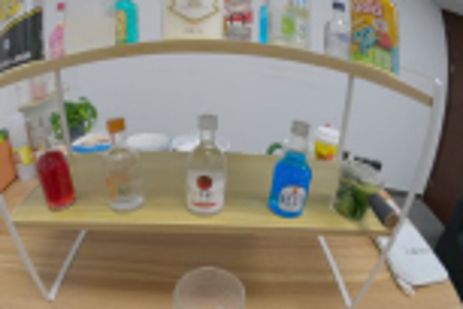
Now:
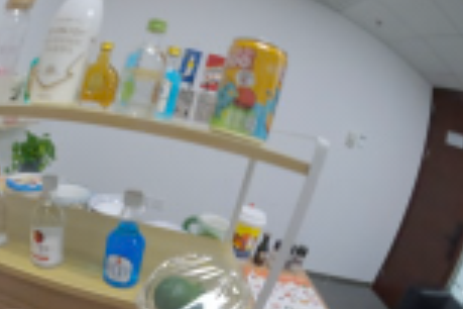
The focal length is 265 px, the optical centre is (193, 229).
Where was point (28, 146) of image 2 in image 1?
[69, 113]
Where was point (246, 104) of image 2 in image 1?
[386, 46]
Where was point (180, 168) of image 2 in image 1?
[223, 100]
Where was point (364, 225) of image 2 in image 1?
[408, 137]
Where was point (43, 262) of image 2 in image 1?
[209, 208]
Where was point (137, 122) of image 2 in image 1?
[318, 57]
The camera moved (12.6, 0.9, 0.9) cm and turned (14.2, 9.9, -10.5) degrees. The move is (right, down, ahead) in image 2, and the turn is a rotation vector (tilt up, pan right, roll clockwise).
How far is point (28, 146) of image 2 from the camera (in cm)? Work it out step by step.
Match in image 1: (69, 113)
Lens distortion: too large to triangulate
Depth ≈ 123.6 cm
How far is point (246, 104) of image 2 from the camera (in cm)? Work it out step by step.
Match in image 1: (386, 46)
Lens distortion: too large to triangulate
Depth ≈ 19.3 cm
